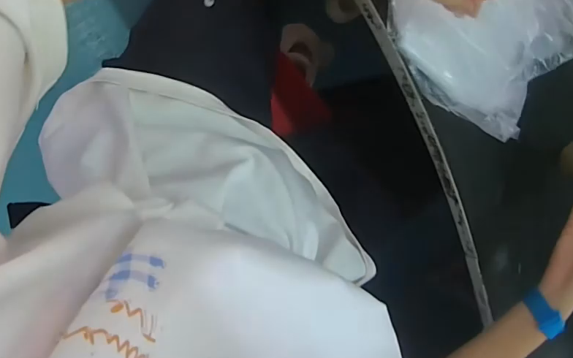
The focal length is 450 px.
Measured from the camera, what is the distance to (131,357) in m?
0.145

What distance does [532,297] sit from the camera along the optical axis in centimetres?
39.7

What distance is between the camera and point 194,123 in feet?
1.294

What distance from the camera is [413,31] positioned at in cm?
37.1

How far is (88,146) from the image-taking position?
0.364 metres
